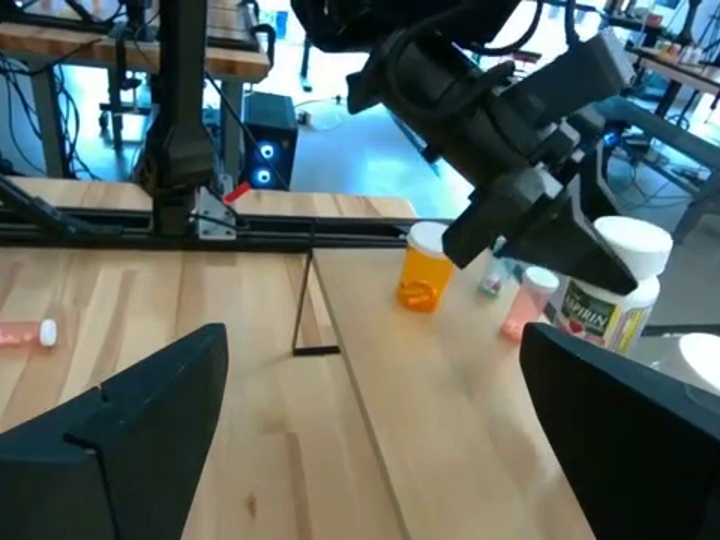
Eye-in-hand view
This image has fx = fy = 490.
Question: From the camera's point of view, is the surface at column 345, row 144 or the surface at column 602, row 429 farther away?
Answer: The surface at column 345, row 144

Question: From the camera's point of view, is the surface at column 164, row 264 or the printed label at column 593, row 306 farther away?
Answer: The surface at column 164, row 264

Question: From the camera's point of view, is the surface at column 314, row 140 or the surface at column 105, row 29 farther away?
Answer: The surface at column 314, row 140

